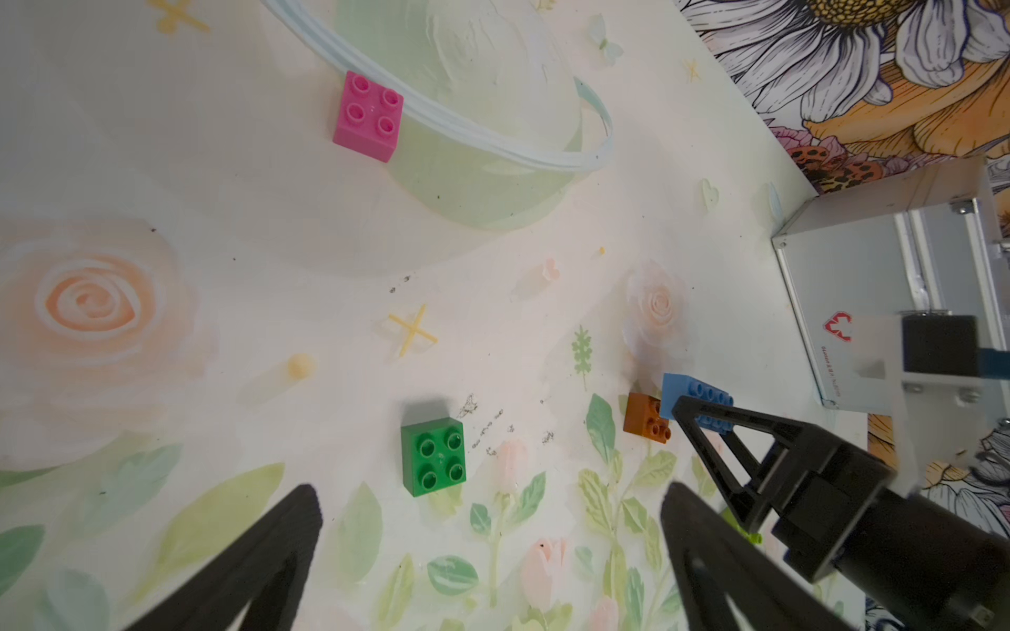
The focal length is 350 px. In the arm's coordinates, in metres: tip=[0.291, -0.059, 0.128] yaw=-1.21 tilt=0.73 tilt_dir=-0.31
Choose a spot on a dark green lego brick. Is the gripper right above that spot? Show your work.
Dark green lego brick: at (433, 443)
Where the gripper would land: (389, 416)
Error right in the picture ≈ 0.019 m
Error up in the picture ≈ -0.012 m
Picture right, in the arm's axes = (cos(yaw), sin(yaw)) = (cos(-1.21), sin(-1.21)) = (0.353, -0.936)
Picture up, in the arm's axes = (-sin(yaw), cos(yaw)) = (0.936, 0.353)
Move = error right · picture right + error up · picture up = 0.019 · (0.353, -0.936) + (-0.012) · (0.936, 0.353) = (-0.005, -0.022) m
New position = tip + move = (0.291, -0.059) + (-0.005, -0.022) = (0.286, -0.081) m
Length of the move = √((-0.005)² + (-0.022)²) = 0.023 m
Lined up (within 0.02 m)? 0.023 ≥ 0.02, so no
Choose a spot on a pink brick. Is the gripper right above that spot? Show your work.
Pink brick: at (366, 132)
Where the gripper would land: (389, 416)
Error right in the picture ≈ -0.019 m
Error up in the picture ≈ 0.146 m
Picture right, in the arm's axes = (cos(yaw), sin(yaw)) = (cos(-1.21), sin(-1.21)) = (0.353, -0.936)
Picture up, in the arm's axes = (-sin(yaw), cos(yaw)) = (0.936, 0.353)
Move = error right · picture right + error up · picture up = -0.019 · (0.353, -0.936) + 0.146 · (0.936, 0.353) = (0.130, 0.069) m
New position = tip + move = (0.291, -0.059) + (0.130, 0.069) = (0.421, 0.010) m
Length of the move = √(0.130² + 0.069²) = 0.147 m
Lined up (within 0.02 m)? 0.147 ≥ 0.02, so no
